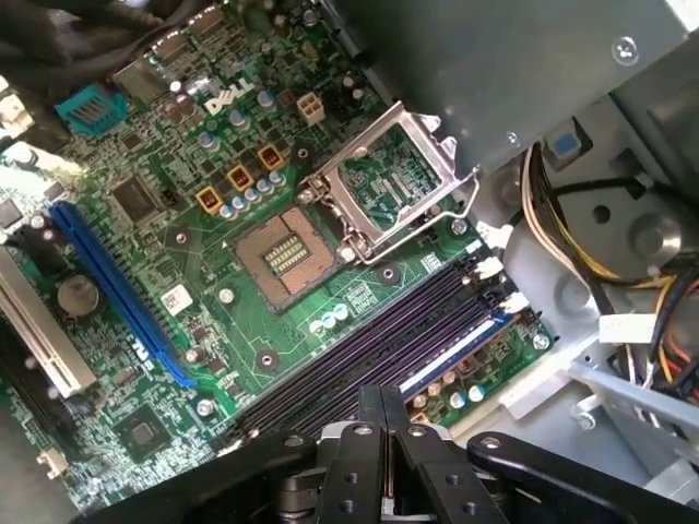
> In a horizontally flipped copy of this image, which side of the ram @ x=452, y=348 would the open processor socket @ x=283, y=252 be on, left or right?
right
> In the horizontal range covered by the white latch @ x=513, y=301 and the open processor socket @ x=283, y=252, is the white latch @ x=513, y=301 at the left or right end?
right
